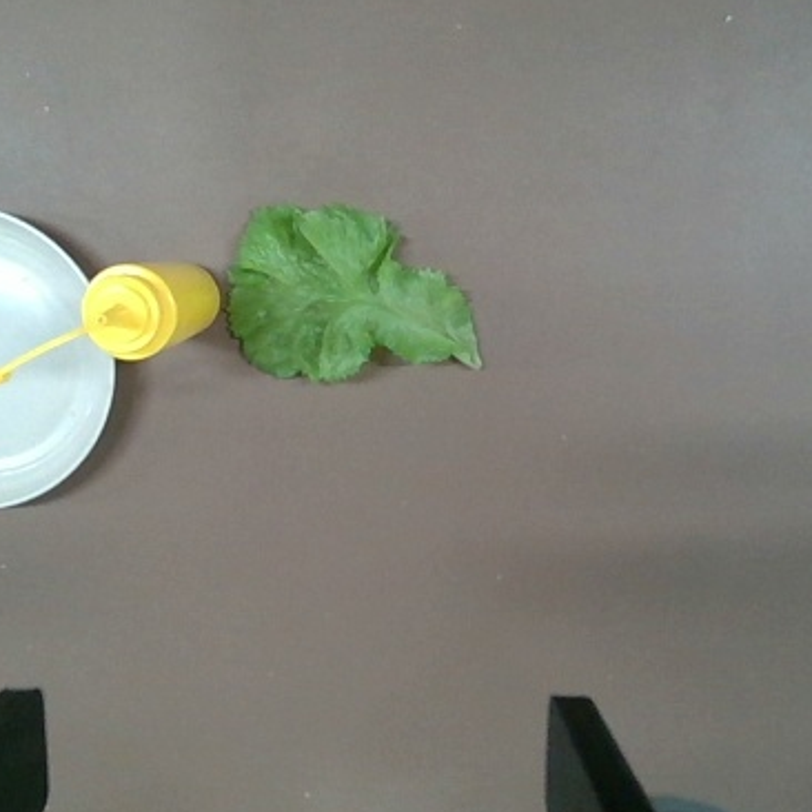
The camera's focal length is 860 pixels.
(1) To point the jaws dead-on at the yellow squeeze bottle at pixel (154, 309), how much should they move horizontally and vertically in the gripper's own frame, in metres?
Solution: 0.087 left, 0.075 up
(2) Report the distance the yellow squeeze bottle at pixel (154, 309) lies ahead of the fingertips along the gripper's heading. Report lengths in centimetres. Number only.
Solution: 26.4
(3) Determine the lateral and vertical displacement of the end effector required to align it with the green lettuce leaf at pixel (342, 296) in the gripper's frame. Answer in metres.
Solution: 0.003 right, 0.082 up
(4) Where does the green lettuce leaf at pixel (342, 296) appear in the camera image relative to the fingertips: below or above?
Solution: above
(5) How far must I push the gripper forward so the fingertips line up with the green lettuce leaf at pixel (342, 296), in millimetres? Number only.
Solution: 397
